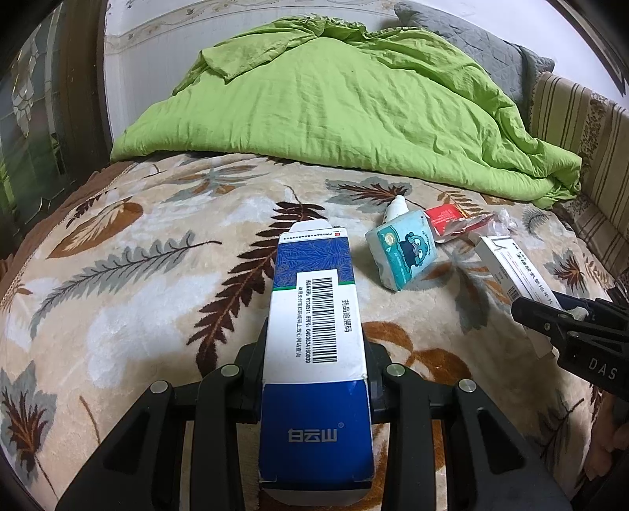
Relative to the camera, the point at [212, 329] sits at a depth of 15.3 cm.
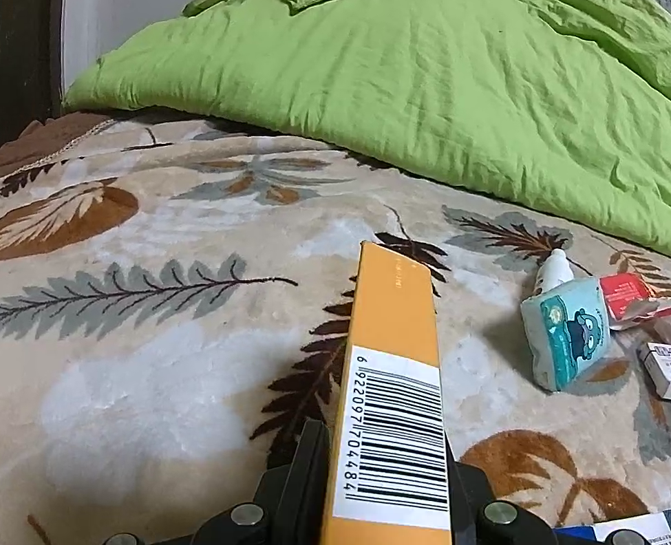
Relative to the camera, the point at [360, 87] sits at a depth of 46.9 cm.
